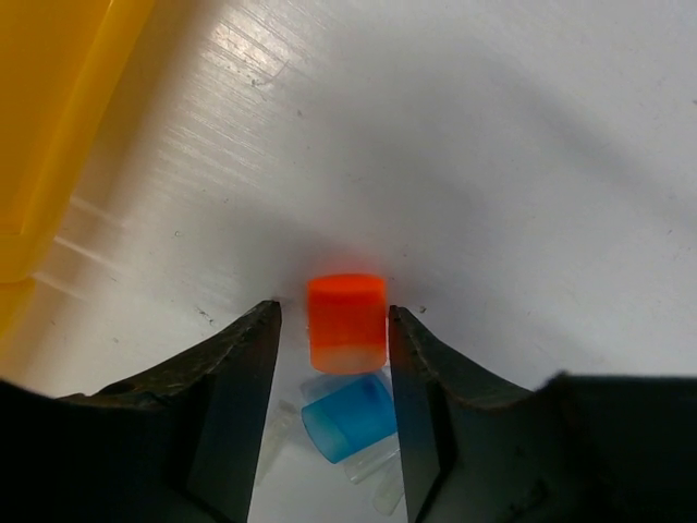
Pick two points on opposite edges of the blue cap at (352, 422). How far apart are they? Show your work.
Real size ≈ 2.5 cm
Edge pixels: (336, 390), (366, 447)
Size in the image = √((366 − 336)² + (447 − 390)²) = 64 px
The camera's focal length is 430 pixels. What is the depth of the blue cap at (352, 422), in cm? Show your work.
Depth = focal length × real size ÷ size in the image = 430 × 2.5 ÷ 64 = 16.8 cm
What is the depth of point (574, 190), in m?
0.143
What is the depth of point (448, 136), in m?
0.135
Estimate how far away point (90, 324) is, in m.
0.151
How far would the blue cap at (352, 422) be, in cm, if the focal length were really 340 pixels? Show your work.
Depth = focal length × real size ÷ size in the image = 340 × 2.5 ÷ 64 = 13.3 cm
